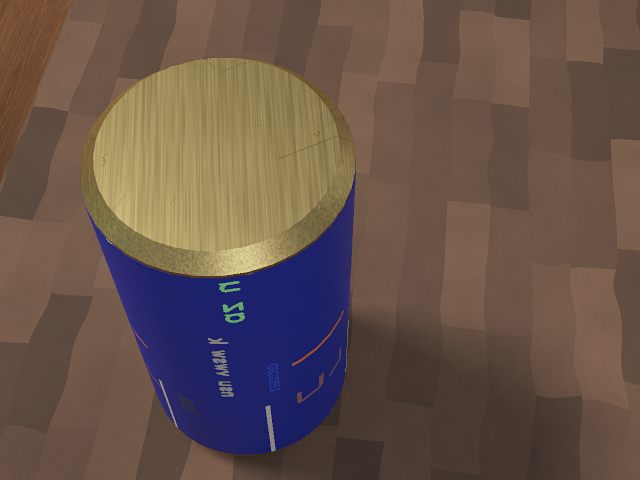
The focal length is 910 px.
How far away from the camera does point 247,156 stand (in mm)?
214

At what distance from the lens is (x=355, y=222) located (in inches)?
13.83

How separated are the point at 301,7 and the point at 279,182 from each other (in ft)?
0.74

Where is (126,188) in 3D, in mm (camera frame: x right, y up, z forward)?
(-44, 12, 209)

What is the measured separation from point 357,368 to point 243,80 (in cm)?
12.8

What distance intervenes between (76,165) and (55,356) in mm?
85

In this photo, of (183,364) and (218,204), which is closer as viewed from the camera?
(218,204)

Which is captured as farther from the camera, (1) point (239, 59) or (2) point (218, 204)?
(1) point (239, 59)

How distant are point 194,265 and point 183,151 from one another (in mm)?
30

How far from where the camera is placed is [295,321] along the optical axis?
23.0 cm

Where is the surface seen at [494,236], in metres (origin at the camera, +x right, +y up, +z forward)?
(0.066, 0.001, 0.347)

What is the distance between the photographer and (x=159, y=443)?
0.30 meters

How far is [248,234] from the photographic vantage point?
7.96 inches

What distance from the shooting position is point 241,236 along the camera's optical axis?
0.663ft

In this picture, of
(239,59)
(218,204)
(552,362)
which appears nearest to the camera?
(218,204)

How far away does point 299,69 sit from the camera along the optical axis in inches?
15.54

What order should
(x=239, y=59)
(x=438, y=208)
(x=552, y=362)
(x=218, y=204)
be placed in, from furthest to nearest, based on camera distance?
(x=438, y=208) > (x=552, y=362) > (x=239, y=59) > (x=218, y=204)

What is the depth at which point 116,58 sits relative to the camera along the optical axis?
0.40 meters

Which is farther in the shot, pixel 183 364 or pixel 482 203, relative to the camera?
pixel 482 203

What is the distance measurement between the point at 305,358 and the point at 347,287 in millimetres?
23

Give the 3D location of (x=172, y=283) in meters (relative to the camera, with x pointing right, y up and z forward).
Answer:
(-0.033, -0.010, 0.206)

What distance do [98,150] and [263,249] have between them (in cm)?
4.8

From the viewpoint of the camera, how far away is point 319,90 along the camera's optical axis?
22.9 cm
